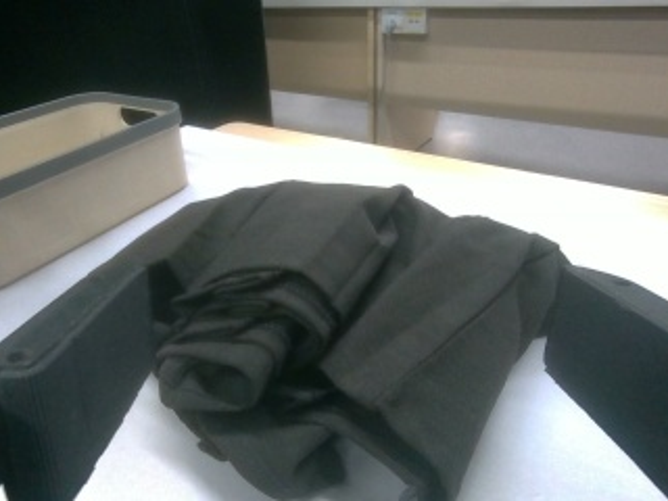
Query: Looking at this photo, what's the depth of the spot at 21,234? (in centimetres)
Result: 36.3 cm.
Query: Pick the farther one: the spot at 176,124 or the spot at 650,115.
Result: The spot at 650,115.
Query: is the spot at 383,59 more distant from the lens than the spot at 604,406
(yes/no)
Result: Yes.
Query: From the spot at 176,124, how far is the spot at 21,234? (in centimetres)
Result: 18.7 cm.
